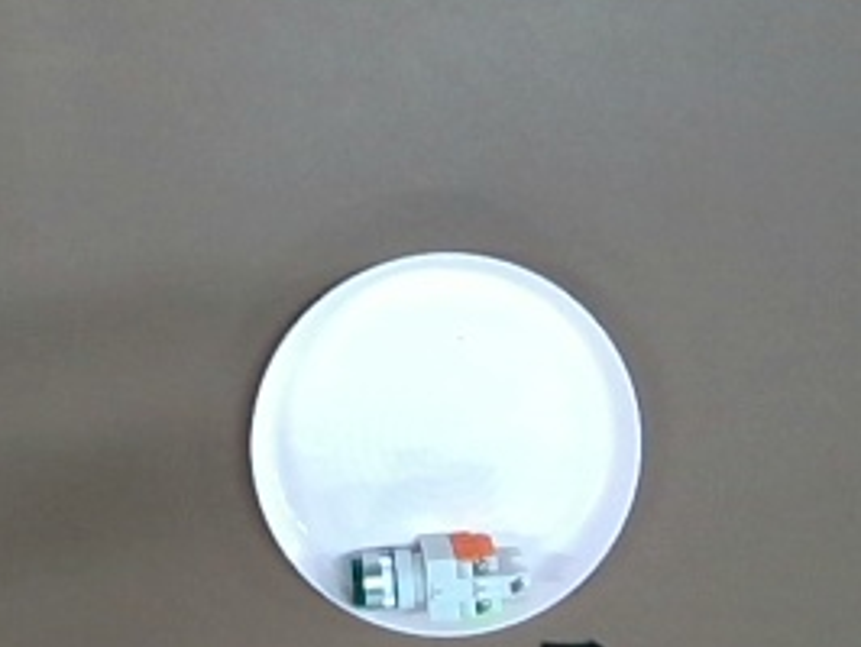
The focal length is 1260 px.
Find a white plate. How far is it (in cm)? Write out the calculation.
Pixel: (445, 396)
Opposite edges: (254, 444), (639, 444)
Apparent span = 639 − 254 = 385 px
True span ≈ 18.3 cm
Depth = focal length × true span ÷ apparent span = 1260 × 18.3 ÷ 385 = 59.9 cm
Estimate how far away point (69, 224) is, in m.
0.609
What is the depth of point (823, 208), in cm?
59.9
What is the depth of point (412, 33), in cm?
60.0
